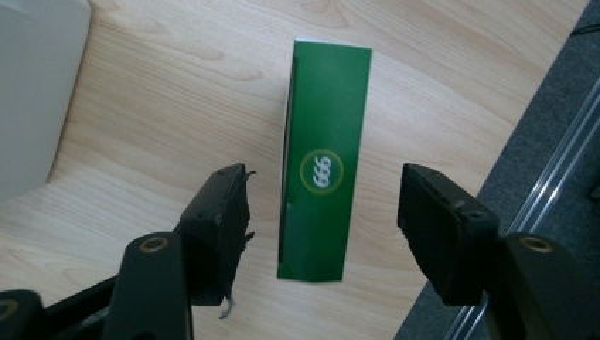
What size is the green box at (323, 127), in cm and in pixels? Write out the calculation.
Physical size ≈ 8.8 cm
Endpoints: (305, 279), (333, 44)
Apparent size = √((333 - 305)² + (279 - 44)²) = 237 px
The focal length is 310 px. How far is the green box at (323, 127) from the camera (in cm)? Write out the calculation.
Depth = focal length · physical size / apparent size = 310 · 8.8 / 237 = 11.5 cm
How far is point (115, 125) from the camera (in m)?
0.24
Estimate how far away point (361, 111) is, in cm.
11.0
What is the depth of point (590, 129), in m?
0.95
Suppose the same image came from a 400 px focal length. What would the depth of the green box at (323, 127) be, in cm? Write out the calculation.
Depth = focal length · physical size / apparent size = 400 · 8.8 / 237 = 14.9 cm
